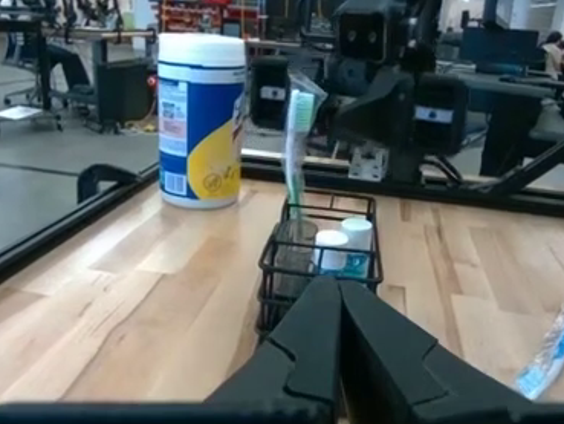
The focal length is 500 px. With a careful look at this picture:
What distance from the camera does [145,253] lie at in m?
0.545

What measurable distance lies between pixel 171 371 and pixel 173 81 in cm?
37.7

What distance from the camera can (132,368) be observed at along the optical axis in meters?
0.377

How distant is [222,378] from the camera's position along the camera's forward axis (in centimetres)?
37.2

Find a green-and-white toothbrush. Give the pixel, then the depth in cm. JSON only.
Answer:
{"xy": [298, 140], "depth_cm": 38.9}

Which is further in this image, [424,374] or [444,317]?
[444,317]

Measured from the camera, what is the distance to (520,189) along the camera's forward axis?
2.491 feet

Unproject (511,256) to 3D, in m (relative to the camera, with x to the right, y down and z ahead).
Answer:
(0.284, 0.055, 0.604)

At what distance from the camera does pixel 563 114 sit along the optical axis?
117.2 centimetres

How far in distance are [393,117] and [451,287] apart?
0.220 metres

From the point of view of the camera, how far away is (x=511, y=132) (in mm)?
1104

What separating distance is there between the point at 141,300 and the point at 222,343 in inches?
3.85

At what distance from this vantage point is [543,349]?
42.9 cm

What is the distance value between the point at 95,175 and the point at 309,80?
0.416m

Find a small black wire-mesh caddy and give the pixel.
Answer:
[318, 245]

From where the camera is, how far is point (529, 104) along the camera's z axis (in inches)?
42.51

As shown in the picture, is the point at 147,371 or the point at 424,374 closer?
the point at 424,374

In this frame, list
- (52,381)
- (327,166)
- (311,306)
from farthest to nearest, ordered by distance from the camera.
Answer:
(327,166), (52,381), (311,306)

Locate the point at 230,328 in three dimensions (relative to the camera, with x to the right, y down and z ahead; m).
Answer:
(-0.045, 0.101, 0.432)
